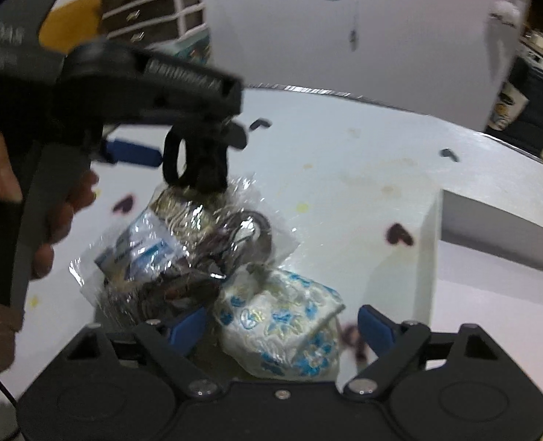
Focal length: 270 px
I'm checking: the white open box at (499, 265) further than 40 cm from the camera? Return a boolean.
false

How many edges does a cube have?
Twelve edges.

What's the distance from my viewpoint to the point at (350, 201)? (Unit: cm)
26.1 cm or so.

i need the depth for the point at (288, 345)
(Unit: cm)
Its depth is about 13.8 cm.

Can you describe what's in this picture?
A black gripper held by a hand is over a white table with a pile of crumpled wrappers and packets, including a white one with blue markings, next to an open white box.

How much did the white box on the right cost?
I can't tell its price from the photo.

